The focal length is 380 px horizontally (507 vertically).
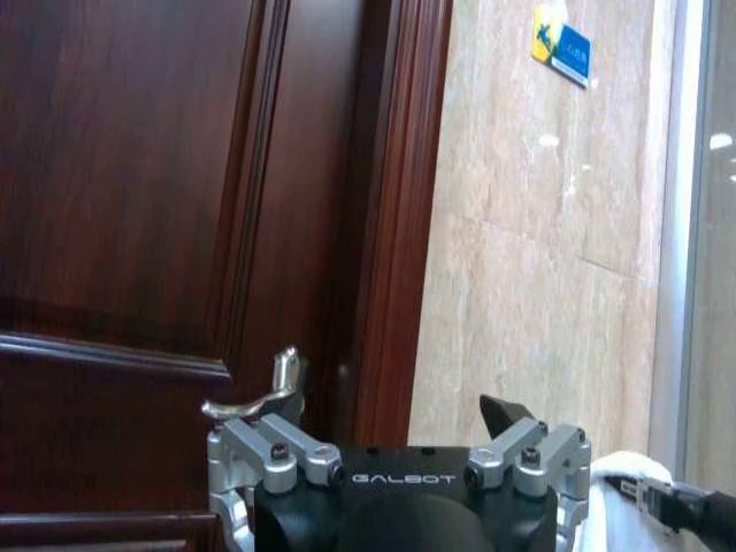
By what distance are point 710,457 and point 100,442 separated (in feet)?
3.27

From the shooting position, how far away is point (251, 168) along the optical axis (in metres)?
0.48

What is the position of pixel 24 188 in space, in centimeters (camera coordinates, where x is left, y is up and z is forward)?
(37.2, 7.5, 39.1)

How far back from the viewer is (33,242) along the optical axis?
0.39 metres

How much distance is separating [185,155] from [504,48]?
1.469ft

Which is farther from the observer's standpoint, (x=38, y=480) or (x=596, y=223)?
(x=596, y=223)

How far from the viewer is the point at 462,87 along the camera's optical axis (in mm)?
504

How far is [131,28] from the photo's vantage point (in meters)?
0.43

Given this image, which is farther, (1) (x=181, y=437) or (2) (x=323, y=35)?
(2) (x=323, y=35)

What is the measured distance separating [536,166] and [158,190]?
1.686 feet

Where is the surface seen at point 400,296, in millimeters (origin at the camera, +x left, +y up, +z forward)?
(-30, -13, 436)

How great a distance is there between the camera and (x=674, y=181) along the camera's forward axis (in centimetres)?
67.3

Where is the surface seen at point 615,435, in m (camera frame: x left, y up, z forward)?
(-0.395, -0.189, 0.607)

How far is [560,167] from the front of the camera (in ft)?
1.88

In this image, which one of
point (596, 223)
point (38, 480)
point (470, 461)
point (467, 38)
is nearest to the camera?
point (470, 461)

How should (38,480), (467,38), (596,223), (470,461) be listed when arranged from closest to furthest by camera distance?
(470,461)
(38,480)
(467,38)
(596,223)

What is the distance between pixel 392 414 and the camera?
427 millimetres

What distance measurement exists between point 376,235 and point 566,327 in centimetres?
32.8

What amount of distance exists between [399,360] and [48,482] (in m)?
0.39

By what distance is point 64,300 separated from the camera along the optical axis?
1.325 feet

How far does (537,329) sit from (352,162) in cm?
32.4

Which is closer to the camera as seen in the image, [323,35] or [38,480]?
[38,480]

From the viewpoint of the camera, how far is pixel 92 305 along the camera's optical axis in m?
0.41
